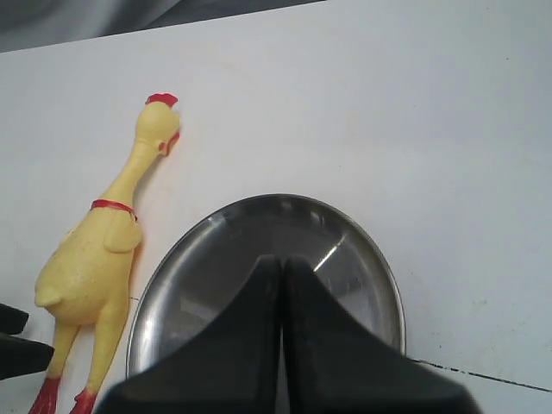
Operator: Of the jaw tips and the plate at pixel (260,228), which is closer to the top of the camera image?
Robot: the plate at pixel (260,228)
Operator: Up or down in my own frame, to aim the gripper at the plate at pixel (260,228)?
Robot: down
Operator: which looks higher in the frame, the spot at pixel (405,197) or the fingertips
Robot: the spot at pixel (405,197)
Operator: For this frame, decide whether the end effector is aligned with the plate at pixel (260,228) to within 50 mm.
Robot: no
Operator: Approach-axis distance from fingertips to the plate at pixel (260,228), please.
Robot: 297 mm
